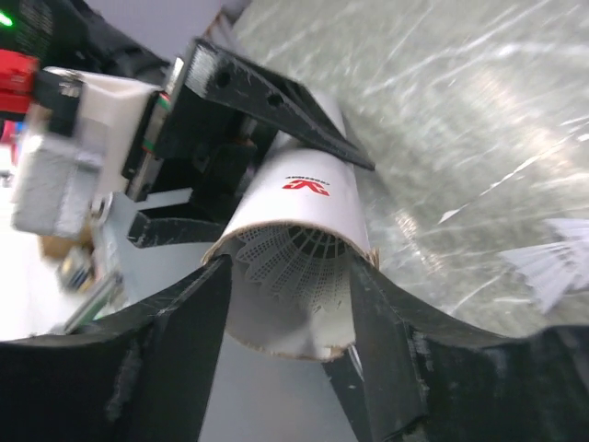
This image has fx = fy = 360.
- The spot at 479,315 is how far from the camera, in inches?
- Its depth is about 14.5 in.
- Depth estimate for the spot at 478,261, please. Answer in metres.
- Its depth is about 0.374 m.
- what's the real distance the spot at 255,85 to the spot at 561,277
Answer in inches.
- ~12.9 in
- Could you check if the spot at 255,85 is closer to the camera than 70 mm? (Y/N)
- N.
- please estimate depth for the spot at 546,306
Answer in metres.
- Looks like 0.335 m.
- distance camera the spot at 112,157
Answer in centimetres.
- About 17.6 cm.
